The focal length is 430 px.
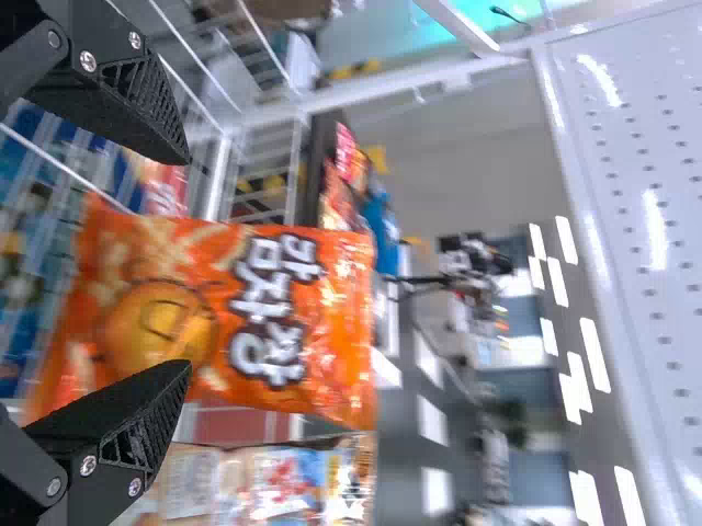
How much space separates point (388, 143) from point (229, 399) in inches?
69.80

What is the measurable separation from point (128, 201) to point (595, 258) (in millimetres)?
381

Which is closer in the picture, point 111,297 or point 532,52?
point 111,297

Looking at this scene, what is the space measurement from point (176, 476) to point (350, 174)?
1.300m

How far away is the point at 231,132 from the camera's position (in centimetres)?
50.7

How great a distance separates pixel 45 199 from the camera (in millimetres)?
369

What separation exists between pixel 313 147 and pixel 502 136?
0.950 m

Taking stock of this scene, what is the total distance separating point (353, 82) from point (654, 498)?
0.428 m

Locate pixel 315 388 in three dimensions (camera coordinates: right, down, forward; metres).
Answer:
(-0.027, 0.087, 0.292)

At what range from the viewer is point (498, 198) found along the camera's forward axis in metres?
2.161

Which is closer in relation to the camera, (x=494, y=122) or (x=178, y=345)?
(x=178, y=345)

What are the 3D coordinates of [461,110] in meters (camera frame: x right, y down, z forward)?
(0.447, -0.641, 1.830)

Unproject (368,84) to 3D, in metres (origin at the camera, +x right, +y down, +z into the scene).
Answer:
(0.013, -0.187, 0.457)

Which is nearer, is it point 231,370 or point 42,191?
point 231,370

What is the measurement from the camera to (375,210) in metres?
1.688

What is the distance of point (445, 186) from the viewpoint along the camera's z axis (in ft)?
6.867

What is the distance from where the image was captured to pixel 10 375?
0.332 m

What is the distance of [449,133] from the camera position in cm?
185.1

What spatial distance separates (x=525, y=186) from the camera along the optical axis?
6.836ft

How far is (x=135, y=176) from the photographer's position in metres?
0.389

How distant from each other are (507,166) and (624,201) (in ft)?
5.776

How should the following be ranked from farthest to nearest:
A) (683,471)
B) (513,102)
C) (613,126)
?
(513,102) → (613,126) → (683,471)

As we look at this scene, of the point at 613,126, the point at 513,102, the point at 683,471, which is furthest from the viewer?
the point at 513,102
